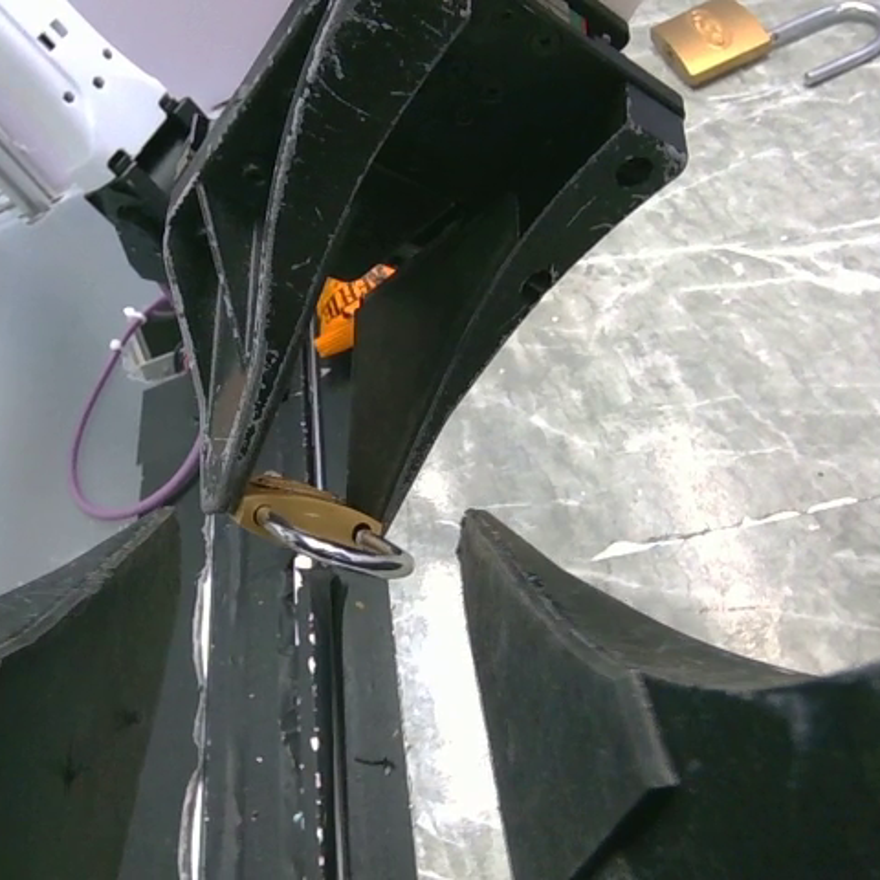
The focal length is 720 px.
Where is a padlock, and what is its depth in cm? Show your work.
Location: (296, 516)
Edge pixels: (314, 559), (340, 502)
Size in pixels = sqrt((340 - 314)**2 + (559 - 502)**2) = 63 px
True size ~ 1.5 cm
Distance from the camera = focal length * true size / size in pixels = 720 * 1.5 / 63 = 17.1 cm
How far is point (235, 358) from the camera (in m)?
0.17
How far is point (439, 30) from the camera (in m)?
0.12
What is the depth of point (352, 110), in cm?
13.4
